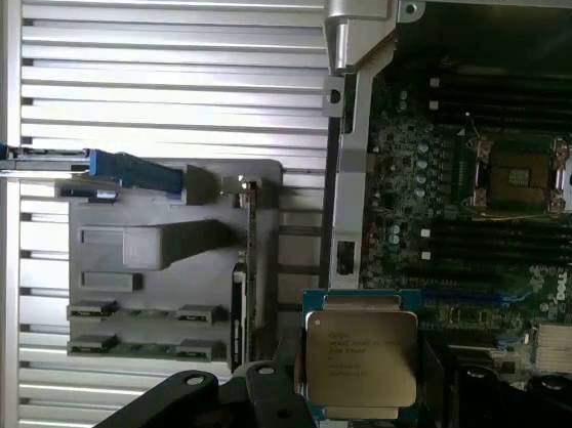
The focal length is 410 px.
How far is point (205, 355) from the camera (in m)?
0.392
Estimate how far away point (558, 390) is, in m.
0.094
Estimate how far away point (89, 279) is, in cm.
40.4
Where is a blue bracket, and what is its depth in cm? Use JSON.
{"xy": [130, 171], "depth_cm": 28.1}
